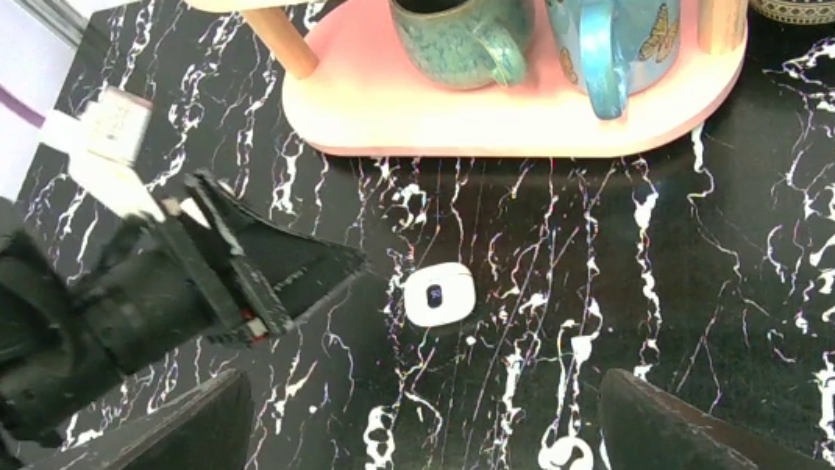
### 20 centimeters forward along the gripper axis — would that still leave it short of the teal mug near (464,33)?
yes

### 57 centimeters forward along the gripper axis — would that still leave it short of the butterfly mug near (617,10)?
no

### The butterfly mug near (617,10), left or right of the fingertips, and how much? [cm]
11.4 centimeters right

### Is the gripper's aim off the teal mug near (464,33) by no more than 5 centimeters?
no

